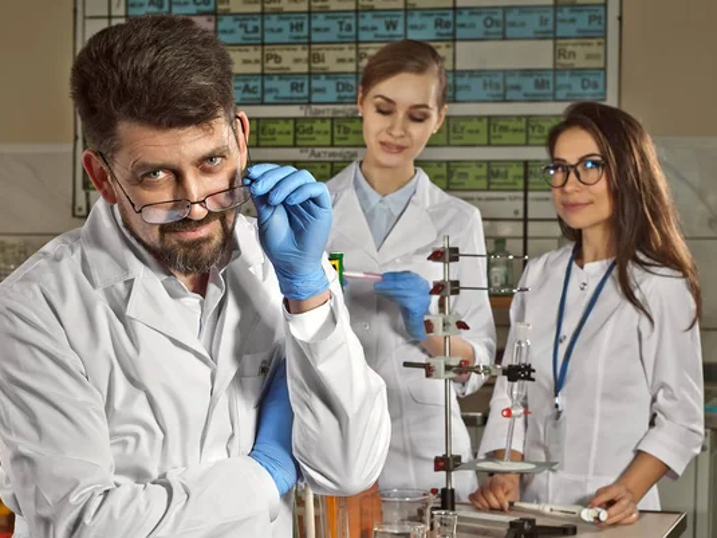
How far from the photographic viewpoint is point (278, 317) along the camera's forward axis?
5.40 ft

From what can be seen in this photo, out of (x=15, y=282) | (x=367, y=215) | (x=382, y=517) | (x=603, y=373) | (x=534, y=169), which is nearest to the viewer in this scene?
(x=15, y=282)

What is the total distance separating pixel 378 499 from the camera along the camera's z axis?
1883mm

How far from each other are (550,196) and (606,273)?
6.57 feet

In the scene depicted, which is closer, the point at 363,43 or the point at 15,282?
the point at 15,282

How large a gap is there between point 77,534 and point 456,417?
1.42 metres

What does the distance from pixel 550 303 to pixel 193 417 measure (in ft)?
4.17

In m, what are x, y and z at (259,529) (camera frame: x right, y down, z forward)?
(-0.14, 0.36, 1.52)

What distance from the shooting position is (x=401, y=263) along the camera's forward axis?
281cm

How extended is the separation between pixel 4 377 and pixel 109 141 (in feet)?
1.13

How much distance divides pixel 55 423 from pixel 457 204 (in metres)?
1.65

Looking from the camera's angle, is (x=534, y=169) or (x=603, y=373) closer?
(x=603, y=373)

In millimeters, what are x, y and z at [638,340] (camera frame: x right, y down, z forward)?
(617, 156, 2438)

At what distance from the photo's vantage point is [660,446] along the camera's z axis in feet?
7.71

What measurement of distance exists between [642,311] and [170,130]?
4.43 feet

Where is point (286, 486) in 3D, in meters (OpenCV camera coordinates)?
(-0.10, 0.31, 1.55)

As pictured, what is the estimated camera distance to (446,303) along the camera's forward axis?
82.1 inches

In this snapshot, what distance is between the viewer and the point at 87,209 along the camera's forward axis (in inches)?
187

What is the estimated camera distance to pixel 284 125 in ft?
15.3

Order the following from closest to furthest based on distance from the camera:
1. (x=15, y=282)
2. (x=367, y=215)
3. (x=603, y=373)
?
1. (x=15, y=282)
2. (x=603, y=373)
3. (x=367, y=215)

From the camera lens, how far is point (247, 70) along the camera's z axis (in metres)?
4.69

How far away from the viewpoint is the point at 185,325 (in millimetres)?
1562

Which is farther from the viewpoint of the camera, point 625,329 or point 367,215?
point 367,215
